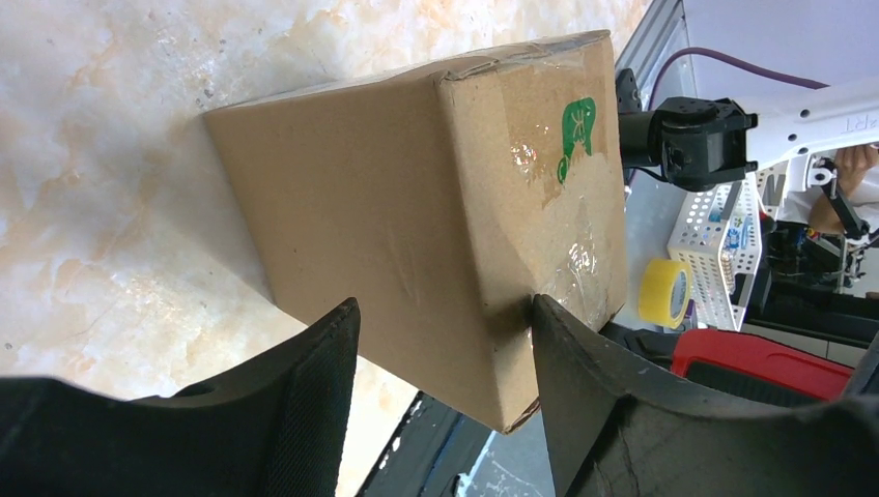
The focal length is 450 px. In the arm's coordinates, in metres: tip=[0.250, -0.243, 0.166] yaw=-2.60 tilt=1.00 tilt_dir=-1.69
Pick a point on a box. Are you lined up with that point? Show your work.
Box: at (425, 178)
Spot straight below the gripper: (446, 306)
Error right in the image: about -0.018 m
Error up in the image: about 0.041 m
Image right, in the arm's axes = (cos(yaw), sin(yaw)) = (cos(-2.60), sin(-2.60)) = (-0.857, -0.516)
Image up, in the arm's axes = (-sin(yaw), cos(yaw)) = (0.516, -0.857)
Move = error right * image right + error up * image up = -0.018 * (-0.857, -0.516) + 0.041 * (0.516, -0.857) = (0.037, -0.026) m
Goal = tip + move = (0.250, -0.243) + (0.037, -0.026) = (0.287, -0.269) m
Distance to move = sqrt(0.037^2 + (-0.026)^2) = 0.045 m
Lined up (within 0.02 m)? 0.045 >= 0.02, so no
